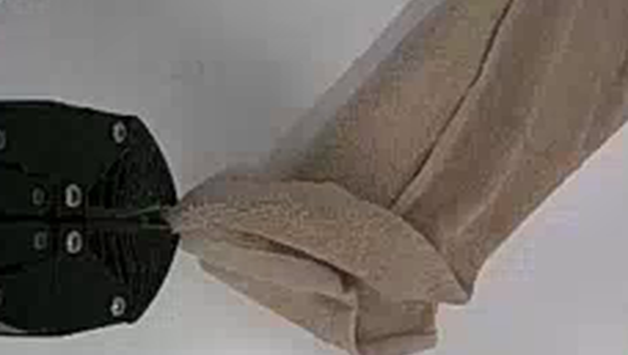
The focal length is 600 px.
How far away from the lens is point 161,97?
1.002 ft

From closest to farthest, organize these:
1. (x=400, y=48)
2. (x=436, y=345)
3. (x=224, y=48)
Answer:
(x=224, y=48) < (x=400, y=48) < (x=436, y=345)

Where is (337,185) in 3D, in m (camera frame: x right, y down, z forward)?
(0.013, 0.005, 0.321)

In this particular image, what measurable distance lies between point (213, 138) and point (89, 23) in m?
0.08

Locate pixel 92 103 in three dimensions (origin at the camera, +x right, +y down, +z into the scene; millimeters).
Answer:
(-102, -34, 292)

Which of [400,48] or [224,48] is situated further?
[400,48]

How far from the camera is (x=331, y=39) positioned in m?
0.34

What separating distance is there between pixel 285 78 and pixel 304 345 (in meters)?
0.17

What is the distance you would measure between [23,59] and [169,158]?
7.7 centimetres

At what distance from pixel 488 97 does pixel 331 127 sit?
0.11 m

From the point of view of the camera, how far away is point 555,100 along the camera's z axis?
1.397 ft

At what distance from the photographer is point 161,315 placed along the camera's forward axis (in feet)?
1.08

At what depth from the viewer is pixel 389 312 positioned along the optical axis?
0.39 meters

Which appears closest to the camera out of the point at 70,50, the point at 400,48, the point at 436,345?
the point at 70,50

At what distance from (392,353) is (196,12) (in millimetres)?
242

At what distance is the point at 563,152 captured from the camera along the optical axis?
1.449 feet

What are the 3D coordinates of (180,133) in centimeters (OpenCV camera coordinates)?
(-6.7, -2.2, 31.4)

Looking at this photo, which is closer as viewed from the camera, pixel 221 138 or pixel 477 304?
pixel 221 138

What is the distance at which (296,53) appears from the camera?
33.4 centimetres

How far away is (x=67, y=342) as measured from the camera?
1.016ft

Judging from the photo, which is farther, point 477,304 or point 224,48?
point 477,304

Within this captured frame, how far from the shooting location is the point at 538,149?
0.43 m

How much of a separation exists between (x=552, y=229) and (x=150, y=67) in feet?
1.11
